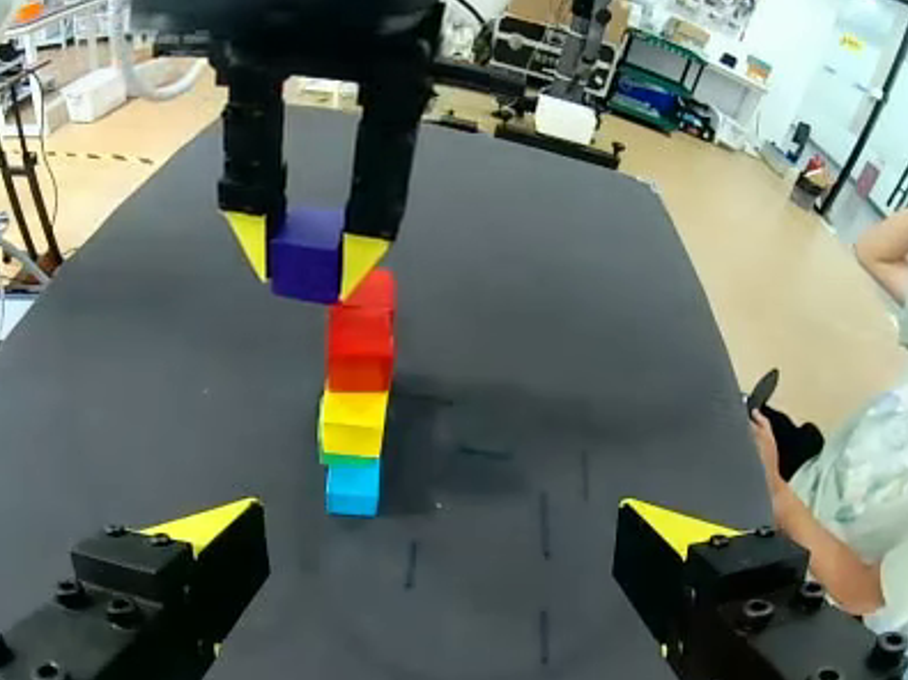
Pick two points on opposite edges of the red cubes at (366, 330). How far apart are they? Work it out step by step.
True size: about 2.9 cm
Opposite edges: (329, 330), (391, 330)
Size in the image = 391 - 329 = 62 px
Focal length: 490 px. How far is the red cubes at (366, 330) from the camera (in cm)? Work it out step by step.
Distance = focal length * true size / size in the image = 490 * 2.9 / 62 = 22.9 cm
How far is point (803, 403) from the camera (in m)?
1.52
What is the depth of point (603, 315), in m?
0.45
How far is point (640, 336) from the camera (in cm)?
44.3
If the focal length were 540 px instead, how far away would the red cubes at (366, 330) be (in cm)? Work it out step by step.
Distance = focal length * true size / size in the image = 540 * 2.9 / 62 = 25.3 cm
